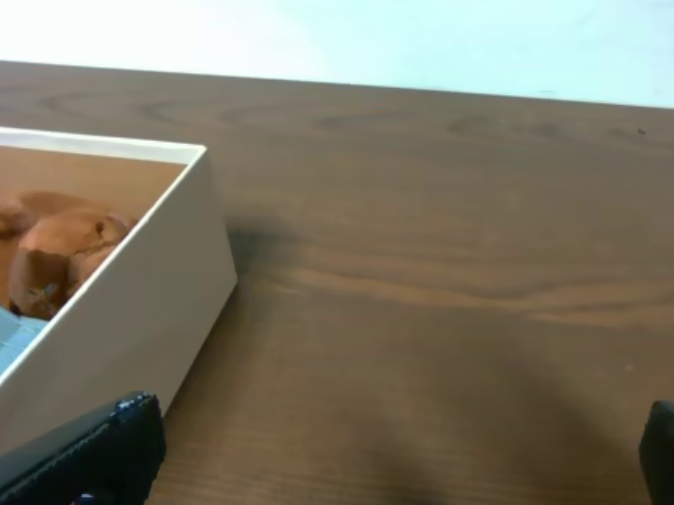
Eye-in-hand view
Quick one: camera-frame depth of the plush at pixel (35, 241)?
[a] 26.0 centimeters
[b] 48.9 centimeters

[a]

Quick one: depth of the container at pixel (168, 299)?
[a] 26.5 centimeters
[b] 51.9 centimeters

[a]

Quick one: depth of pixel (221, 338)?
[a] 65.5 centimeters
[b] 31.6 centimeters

[b]

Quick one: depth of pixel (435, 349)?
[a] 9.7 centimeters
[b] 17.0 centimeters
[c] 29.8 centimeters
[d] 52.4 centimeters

[c]

